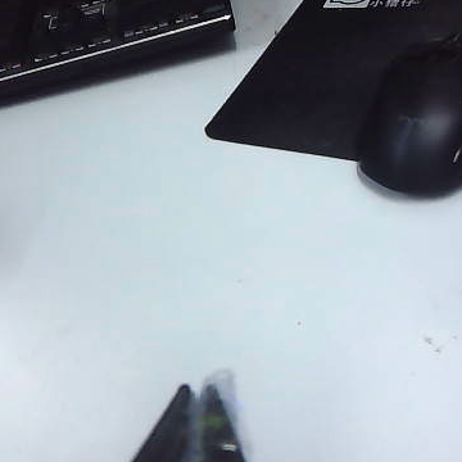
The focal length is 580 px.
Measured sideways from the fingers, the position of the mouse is 0.089 metres right.
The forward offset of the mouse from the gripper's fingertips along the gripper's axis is 0.173 metres.
